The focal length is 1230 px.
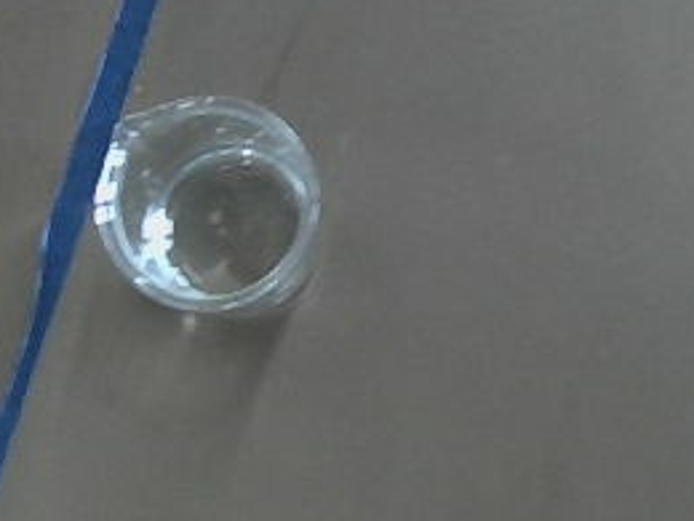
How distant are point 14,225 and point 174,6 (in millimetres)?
76

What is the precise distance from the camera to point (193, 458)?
341 millimetres

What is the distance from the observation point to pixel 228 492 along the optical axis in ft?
1.115

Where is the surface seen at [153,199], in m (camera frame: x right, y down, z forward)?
(-0.054, -0.017, 0.347)

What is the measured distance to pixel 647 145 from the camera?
34.3 centimetres

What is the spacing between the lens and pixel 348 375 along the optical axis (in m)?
0.341

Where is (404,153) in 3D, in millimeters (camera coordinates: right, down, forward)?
(16, -30, 346)

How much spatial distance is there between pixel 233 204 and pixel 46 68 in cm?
6.6

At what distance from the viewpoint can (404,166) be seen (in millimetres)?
346

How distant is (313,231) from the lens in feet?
1.130

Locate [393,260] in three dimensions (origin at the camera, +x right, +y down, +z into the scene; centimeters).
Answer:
(1.3, 0.0, 34.3)

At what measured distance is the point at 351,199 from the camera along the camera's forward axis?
0.345 metres

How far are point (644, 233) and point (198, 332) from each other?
0.127m

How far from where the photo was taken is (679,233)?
34.1cm

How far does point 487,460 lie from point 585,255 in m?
0.063

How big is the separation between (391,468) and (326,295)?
51mm

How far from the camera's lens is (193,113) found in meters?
0.349

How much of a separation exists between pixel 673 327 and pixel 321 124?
0.373 ft
